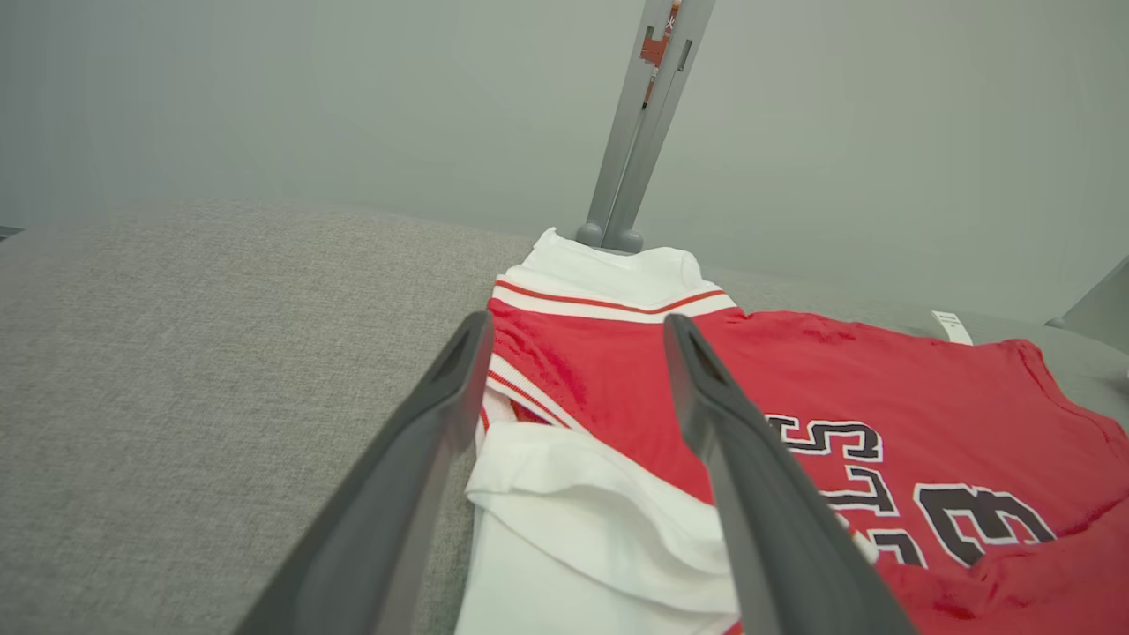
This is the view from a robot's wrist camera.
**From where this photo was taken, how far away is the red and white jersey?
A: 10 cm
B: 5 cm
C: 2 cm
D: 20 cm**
D

